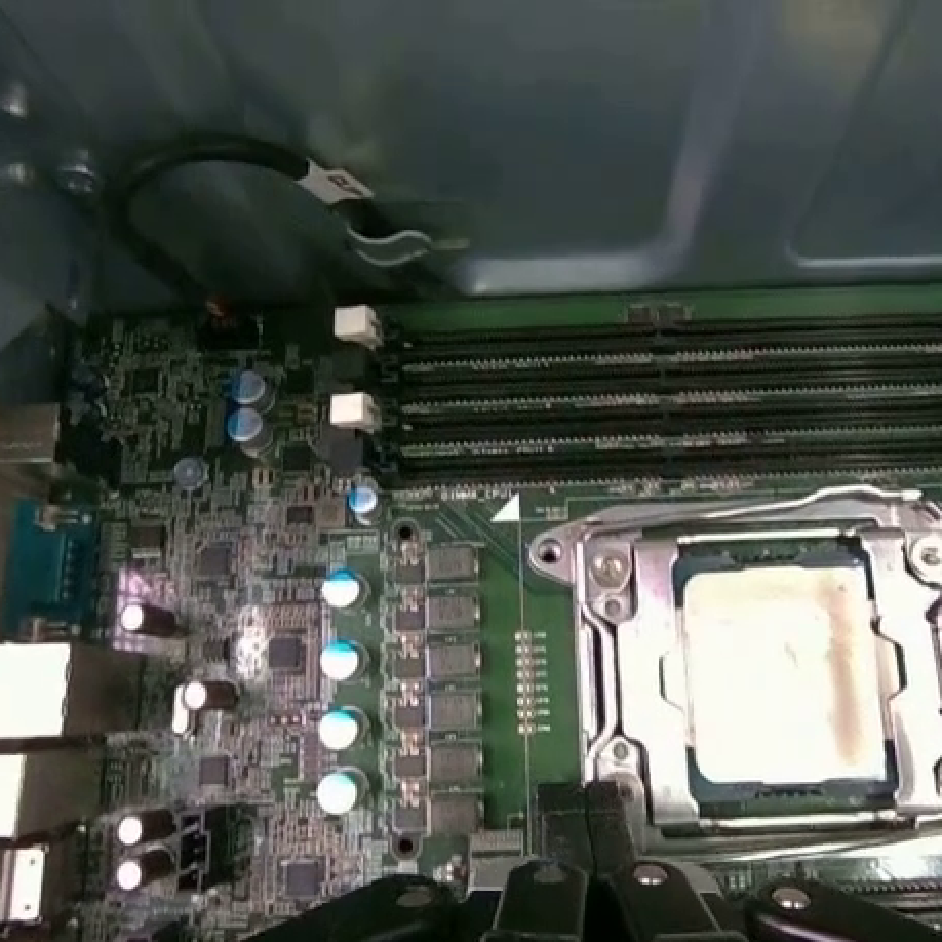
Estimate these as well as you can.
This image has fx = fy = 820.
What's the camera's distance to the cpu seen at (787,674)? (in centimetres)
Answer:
16.7 cm
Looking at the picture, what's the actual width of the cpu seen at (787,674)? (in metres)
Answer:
0.040 m
